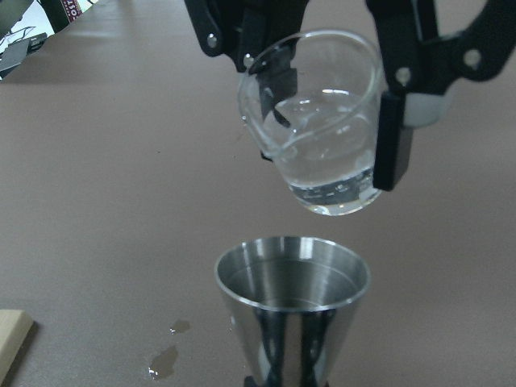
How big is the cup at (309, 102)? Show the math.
Actual size ≈ 6.5 cm
Endpoints: (307, 207), (311, 31)
Size in pixels = √((311 − 307)² + (207 − 31)²) = 176 px
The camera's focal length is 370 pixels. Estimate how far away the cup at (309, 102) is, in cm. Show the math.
Distance from the camera = focal length × actual size ÷ size in pixels = 370 × 6.5 ÷ 176 = 13.7 cm
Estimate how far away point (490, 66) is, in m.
0.10
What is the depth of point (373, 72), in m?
0.13
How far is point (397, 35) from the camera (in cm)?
11.4
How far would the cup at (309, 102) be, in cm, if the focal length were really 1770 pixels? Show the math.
Distance from the camera = focal length × actual size ÷ size in pixels = 1770 × 6.5 ÷ 176 = 65.4 cm
